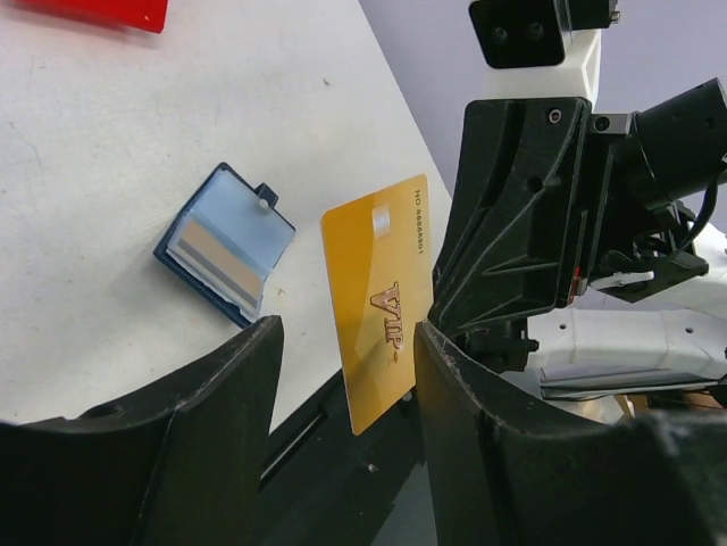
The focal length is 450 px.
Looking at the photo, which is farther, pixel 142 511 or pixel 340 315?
pixel 340 315

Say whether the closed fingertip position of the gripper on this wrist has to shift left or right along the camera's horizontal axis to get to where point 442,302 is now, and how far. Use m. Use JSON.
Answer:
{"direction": "right", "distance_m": 0.038}

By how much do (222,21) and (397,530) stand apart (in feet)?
1.95

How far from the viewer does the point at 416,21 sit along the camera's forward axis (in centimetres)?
71.4

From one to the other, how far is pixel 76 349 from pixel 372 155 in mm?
447

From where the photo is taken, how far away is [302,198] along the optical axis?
0.51 meters

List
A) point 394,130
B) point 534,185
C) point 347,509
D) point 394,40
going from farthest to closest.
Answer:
point 394,40
point 394,130
point 347,509
point 534,185

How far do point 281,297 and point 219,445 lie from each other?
373 mm

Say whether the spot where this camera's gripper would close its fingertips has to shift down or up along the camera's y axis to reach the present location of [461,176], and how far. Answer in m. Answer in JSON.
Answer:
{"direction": "up", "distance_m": 0.067}

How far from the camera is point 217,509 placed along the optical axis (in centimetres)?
8.7

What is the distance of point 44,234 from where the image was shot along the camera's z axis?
0.32m

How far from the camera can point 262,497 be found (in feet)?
1.27

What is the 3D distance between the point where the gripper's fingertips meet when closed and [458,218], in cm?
9.0

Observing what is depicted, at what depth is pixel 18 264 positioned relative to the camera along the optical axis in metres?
0.30

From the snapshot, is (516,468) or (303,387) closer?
(516,468)

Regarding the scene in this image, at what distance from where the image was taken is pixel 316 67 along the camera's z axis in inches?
23.30

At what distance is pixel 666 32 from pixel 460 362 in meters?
0.67

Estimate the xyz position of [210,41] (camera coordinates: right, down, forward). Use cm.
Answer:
(-16.1, -25.3, 47.4)

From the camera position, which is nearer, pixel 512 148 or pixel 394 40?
pixel 512 148

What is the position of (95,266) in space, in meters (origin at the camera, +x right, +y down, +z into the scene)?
(-0.203, -0.009, 0.338)

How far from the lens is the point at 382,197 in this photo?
14.8 cm

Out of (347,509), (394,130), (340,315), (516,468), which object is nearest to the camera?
(516,468)

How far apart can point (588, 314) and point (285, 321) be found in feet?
1.06

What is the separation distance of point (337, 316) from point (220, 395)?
0.06m

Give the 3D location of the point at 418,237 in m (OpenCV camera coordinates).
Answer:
(0.021, -0.015, 0.165)

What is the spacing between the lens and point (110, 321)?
13.23 inches

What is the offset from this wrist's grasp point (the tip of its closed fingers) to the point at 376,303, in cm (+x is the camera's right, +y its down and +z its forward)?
(1.0, -0.8, 0.6)
